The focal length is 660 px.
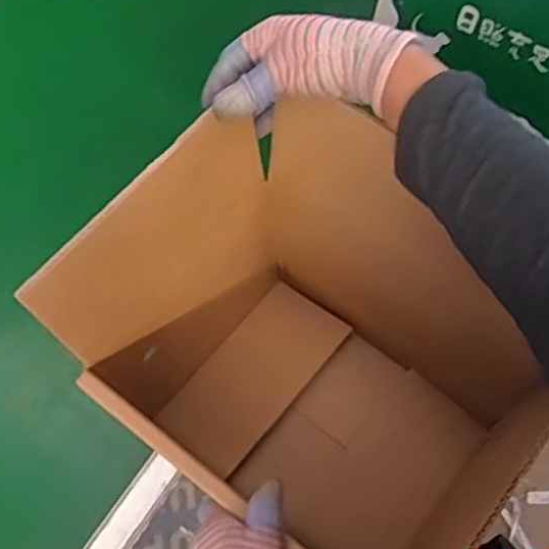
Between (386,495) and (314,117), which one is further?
(386,495)

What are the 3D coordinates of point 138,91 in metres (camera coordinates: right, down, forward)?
(-0.144, -0.195, 0.758)

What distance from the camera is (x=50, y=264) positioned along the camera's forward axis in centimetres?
40.6

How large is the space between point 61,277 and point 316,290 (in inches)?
10.92

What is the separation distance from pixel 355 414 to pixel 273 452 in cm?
8.6

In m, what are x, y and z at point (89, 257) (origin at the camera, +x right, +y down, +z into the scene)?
(-0.112, -0.009, 0.423)

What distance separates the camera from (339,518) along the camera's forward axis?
0.60m

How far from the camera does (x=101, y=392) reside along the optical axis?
0.48 meters

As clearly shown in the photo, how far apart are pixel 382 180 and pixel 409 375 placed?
0.741ft

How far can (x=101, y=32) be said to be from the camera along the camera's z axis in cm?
76.0

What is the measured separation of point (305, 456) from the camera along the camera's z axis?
2.020 feet

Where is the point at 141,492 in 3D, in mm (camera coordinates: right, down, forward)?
(-125, 206, 621)

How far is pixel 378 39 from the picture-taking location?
0.41 metres

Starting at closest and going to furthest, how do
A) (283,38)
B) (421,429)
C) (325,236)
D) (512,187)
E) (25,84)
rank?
(512,187)
(283,38)
(325,236)
(421,429)
(25,84)

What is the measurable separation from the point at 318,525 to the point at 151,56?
519 mm

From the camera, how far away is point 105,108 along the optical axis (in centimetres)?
76.4

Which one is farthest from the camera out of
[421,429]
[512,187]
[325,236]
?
[421,429]

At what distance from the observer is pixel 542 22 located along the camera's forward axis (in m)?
0.42

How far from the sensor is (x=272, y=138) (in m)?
0.51

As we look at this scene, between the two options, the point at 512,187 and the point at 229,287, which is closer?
the point at 512,187

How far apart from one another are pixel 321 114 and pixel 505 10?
0.446 ft

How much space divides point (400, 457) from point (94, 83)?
1.687ft

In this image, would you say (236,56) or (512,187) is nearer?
(512,187)
